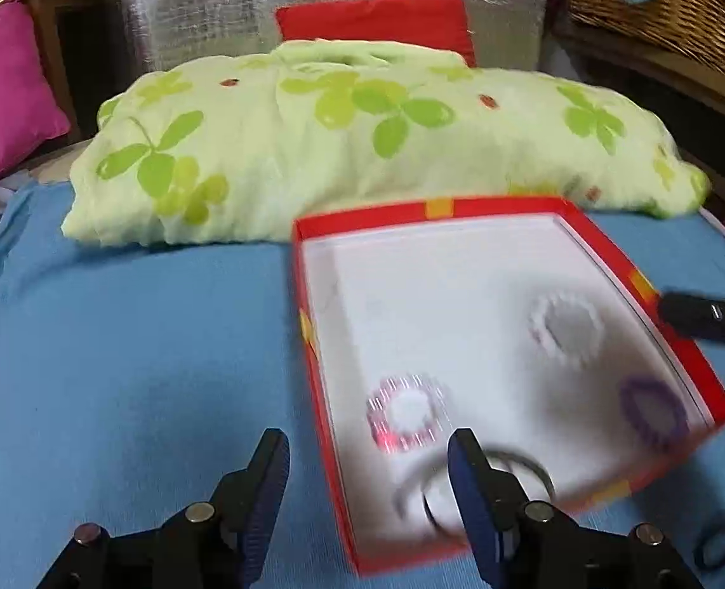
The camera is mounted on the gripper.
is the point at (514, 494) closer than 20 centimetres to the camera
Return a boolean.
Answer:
True
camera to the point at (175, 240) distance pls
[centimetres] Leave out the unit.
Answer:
33.0
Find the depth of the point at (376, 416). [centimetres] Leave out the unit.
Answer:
20.9
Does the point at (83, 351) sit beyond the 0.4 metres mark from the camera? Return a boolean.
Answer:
False
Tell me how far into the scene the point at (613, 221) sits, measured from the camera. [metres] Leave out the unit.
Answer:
0.382
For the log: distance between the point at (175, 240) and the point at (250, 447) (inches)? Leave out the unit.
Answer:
8.6
